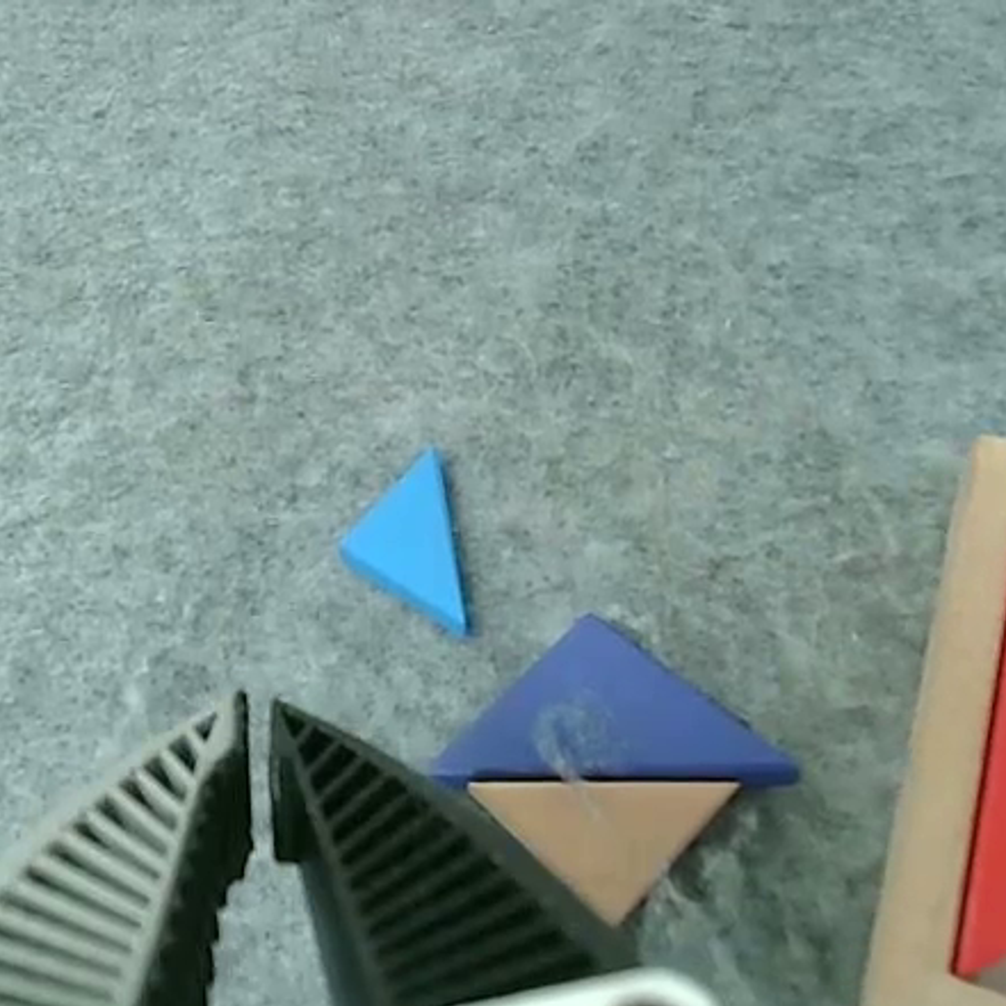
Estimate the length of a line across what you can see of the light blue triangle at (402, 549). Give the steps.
Physical size: about 2.5 cm
Endpoints: (344, 559), (457, 540)
Apparent size = sqrt((457 - 344)^2 + (559 - 540)^2) = 115 px
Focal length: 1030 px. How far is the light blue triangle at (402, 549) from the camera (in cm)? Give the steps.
Distance = focal length * physical size / apparent size = 1030 * 2.5 / 115 = 22.4 cm
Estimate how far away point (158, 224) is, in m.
0.299
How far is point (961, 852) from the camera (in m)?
0.167
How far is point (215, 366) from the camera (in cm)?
25.9
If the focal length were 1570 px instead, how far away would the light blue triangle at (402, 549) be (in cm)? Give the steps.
Distance = focal length * physical size / apparent size = 1570 * 2.5 / 115 = 34.1 cm
